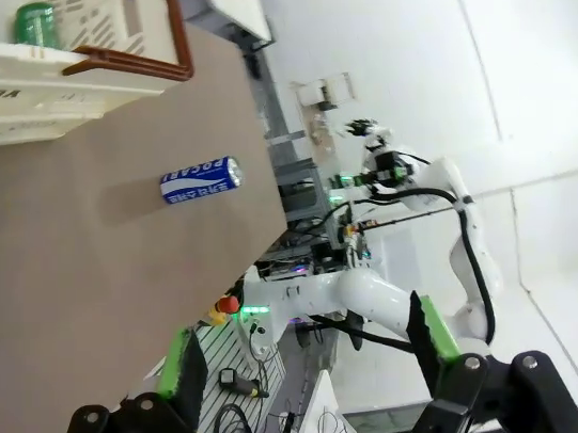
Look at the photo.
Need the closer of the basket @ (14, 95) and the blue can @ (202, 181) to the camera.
the basket
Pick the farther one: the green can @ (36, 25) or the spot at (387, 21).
the spot at (387, 21)
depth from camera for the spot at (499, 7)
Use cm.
290.0 cm
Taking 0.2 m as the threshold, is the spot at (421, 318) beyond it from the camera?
nope
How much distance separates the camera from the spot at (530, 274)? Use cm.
340.2 cm
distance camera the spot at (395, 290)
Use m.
0.942 m
